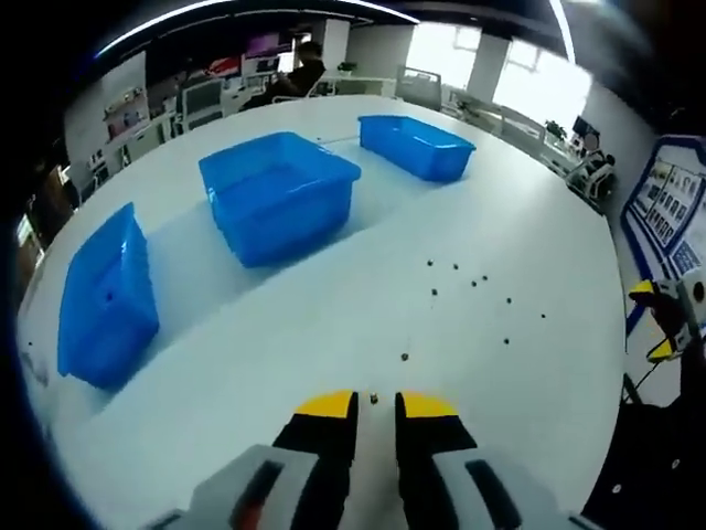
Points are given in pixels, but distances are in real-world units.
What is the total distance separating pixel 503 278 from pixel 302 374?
19.7cm

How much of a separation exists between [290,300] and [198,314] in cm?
8.0

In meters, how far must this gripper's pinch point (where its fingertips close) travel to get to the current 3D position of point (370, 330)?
0.04

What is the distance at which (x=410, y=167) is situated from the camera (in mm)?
290

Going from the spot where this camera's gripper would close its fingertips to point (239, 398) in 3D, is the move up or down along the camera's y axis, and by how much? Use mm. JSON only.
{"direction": "down", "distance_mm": 20}

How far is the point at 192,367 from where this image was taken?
4.77 inches

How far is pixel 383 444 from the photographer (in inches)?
4.46

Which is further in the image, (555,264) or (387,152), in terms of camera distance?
(387,152)

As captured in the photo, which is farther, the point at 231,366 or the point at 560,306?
the point at 560,306

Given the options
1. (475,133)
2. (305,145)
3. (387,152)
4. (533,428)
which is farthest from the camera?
(475,133)

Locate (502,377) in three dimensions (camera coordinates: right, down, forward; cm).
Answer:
(10.0, 6.8, 14.3)

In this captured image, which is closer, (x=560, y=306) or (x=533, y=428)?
(x=533, y=428)

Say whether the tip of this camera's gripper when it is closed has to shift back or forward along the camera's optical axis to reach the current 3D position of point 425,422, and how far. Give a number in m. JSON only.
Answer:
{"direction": "back", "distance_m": 0.047}

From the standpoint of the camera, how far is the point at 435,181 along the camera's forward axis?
11.65 inches

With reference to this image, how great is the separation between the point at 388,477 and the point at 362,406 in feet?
0.16

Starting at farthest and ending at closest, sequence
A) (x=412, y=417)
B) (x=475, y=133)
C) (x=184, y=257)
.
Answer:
(x=475, y=133)
(x=184, y=257)
(x=412, y=417)

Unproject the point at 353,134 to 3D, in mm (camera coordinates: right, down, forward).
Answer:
(-31, -303, 392)

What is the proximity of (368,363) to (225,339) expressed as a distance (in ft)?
0.34

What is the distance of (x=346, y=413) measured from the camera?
8.7cm

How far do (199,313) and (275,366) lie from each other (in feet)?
0.26

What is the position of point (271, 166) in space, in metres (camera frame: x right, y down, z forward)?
(-0.127, -0.156, 0.254)

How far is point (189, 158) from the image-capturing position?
0.32 meters

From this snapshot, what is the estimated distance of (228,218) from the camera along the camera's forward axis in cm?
13.1

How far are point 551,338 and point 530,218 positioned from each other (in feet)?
0.70

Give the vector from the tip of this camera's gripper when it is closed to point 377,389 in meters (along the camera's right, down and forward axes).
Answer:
(0.008, 0.014, 0.009)

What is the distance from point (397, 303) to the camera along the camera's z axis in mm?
172

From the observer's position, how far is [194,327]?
0.453 feet
